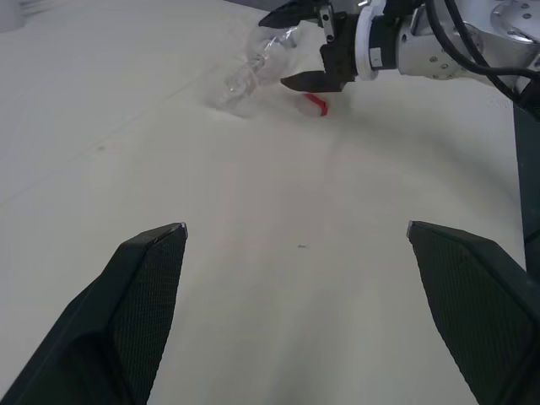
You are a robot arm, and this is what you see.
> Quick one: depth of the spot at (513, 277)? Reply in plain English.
From the lens, the spot at (513, 277) is about 0.065 m away.
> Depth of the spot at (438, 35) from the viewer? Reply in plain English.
The depth of the spot at (438, 35) is 0.258 m.
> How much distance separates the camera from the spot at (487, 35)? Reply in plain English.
Measured from the camera, the spot at (487, 35) is 0.254 m away.
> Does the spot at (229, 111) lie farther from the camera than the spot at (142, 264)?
Yes.
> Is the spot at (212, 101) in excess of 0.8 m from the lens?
No.
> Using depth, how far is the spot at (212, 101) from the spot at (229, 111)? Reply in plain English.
The 3D distance between the spot at (212, 101) and the spot at (229, 111) comes to 0.029 m.
